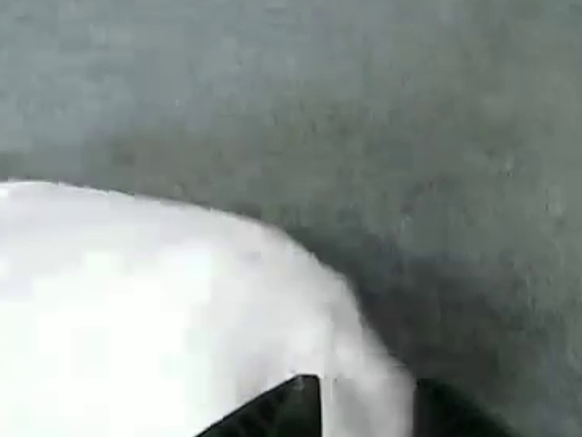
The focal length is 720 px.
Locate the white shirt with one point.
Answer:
[48, 374]

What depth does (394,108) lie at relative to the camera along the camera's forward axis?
319 mm

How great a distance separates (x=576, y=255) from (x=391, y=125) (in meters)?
0.10

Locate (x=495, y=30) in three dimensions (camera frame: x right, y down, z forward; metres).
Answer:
(0.091, -0.083, 0.323)

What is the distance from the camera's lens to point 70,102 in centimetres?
33.3

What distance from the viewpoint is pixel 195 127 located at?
32.5 cm

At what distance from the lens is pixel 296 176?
31.6 cm

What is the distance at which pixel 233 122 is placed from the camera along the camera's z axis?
0.32 meters

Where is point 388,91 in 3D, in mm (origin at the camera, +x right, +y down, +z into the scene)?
(43, -56, 321)

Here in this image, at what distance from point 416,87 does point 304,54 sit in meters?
0.05

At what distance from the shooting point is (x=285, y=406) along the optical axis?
12.2cm

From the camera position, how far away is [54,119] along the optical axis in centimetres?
33.2

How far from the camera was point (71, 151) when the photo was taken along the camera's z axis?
0.33 metres

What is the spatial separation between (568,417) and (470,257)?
7.6cm
